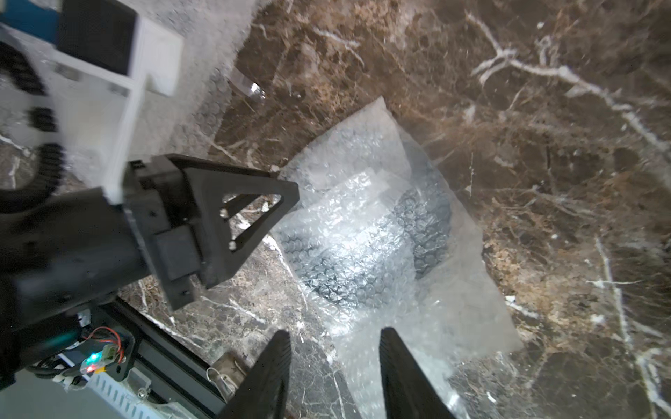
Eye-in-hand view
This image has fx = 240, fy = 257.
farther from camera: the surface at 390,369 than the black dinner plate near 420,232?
Nope.
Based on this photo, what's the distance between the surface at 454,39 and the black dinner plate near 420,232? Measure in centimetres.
15.4 cm.
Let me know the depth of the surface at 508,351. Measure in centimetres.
20.2 cm.
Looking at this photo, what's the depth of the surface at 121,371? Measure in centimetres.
29.3 cm.
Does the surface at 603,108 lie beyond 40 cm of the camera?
Nope.
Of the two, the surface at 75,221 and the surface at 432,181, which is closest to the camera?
The surface at 75,221.
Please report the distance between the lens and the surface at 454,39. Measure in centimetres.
19.7 cm.
